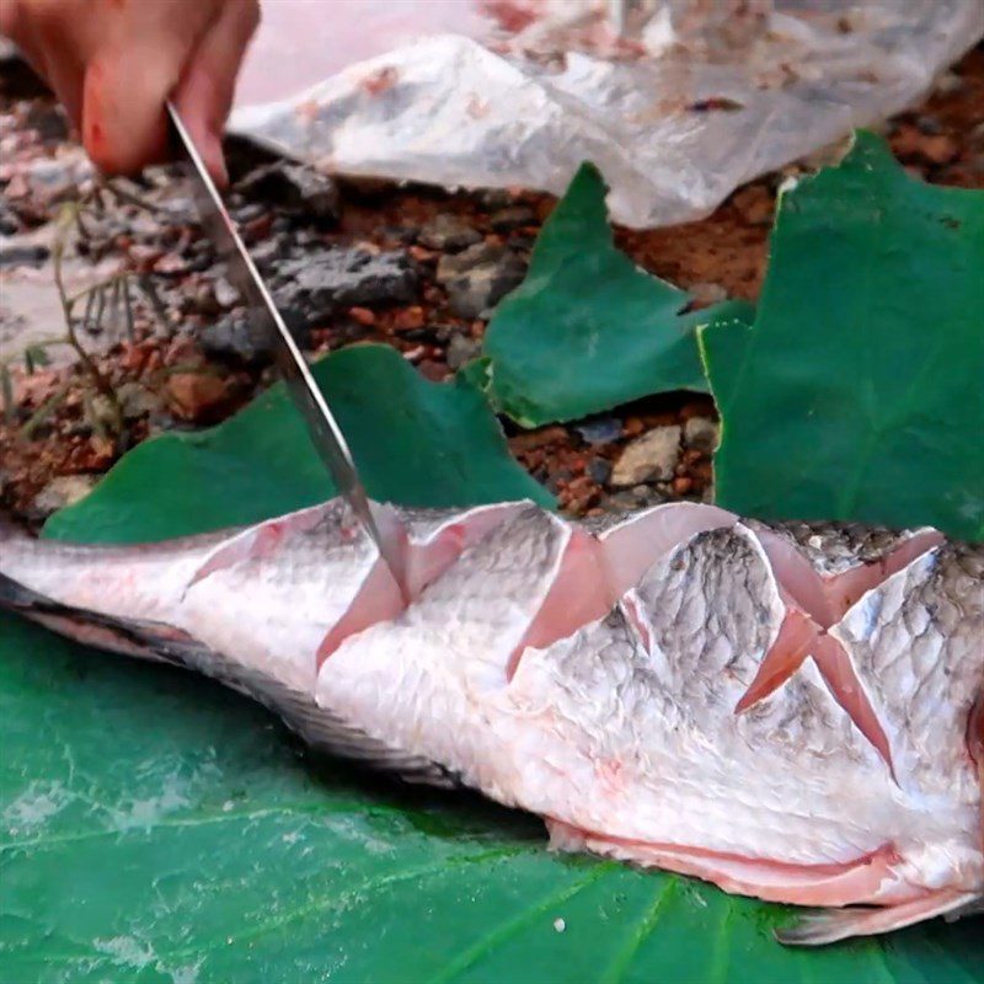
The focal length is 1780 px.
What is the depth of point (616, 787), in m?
0.465
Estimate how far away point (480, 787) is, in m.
0.484
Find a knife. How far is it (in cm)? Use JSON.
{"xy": [282, 338], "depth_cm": 52.0}
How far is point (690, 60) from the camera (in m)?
0.808
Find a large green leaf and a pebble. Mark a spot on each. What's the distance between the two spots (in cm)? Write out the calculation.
Large green leaf: at (288, 468), depth ≈ 59.0 cm
Pebble: at (343, 282), depth ≈ 72.3 cm
Gap across the image ≈ 7.8 cm
Depth gap = 72.3 - 59.0 = 13.3 cm
Distance = √(gap across the image² + depth gap²) = √(7.8² + 13.3²) = 15.4 cm
